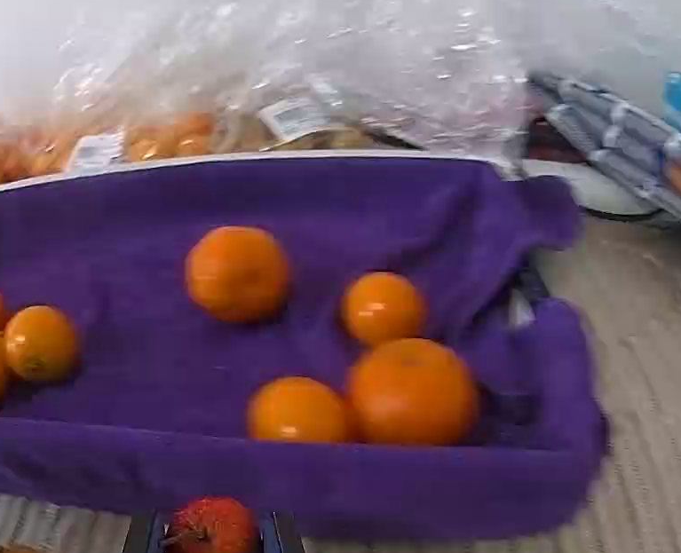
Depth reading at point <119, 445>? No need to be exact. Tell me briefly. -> It's 144 millimeters away.
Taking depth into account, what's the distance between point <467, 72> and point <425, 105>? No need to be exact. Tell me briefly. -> approx 36 millimeters
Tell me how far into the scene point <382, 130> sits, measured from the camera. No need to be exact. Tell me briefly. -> Approximately 350 millimeters.
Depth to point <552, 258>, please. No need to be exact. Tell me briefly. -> Depth: 290 millimeters.
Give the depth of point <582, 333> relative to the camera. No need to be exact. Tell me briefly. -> Somewhere near 183 millimeters.
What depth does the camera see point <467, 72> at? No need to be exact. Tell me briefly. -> Somewhere near 328 millimeters.
